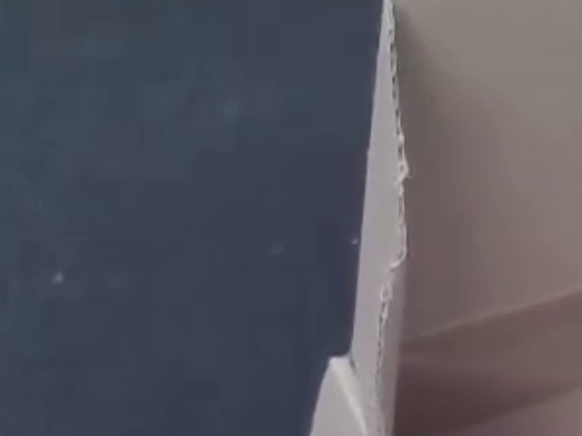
- the surface at <125, 395> or the surface at <149, 16> in front: surface at <125, 395>
- the surface at <338, 71> or the surface at <379, 157> in front: surface at <379, 157>
- depth at the surface at <92, 337> (cm): 43.1
- Euclidean the surface at <149, 16>–the surface at <338, 71> (cm): 10.5
- camera-to-surface at <127, 350> distance (cm): 42.8
- the surface at <192, 184> depth value (cm): 48.3
